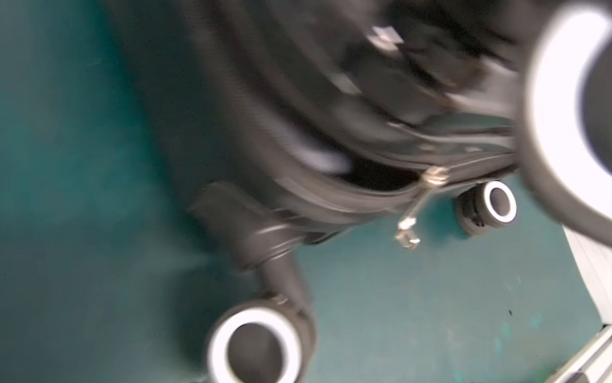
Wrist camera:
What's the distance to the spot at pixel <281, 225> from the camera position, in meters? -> The spot at pixel <281, 225> sits about 0.164 meters away.
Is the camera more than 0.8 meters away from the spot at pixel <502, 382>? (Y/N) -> N
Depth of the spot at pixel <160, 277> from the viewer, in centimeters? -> 21.2 centimeters from the camera.
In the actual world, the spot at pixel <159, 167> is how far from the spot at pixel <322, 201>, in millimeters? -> I'd say 140 millimeters.
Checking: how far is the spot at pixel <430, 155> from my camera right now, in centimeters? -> It's roughly 13.7 centimeters from the lens.
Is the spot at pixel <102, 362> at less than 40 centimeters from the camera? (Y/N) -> Y
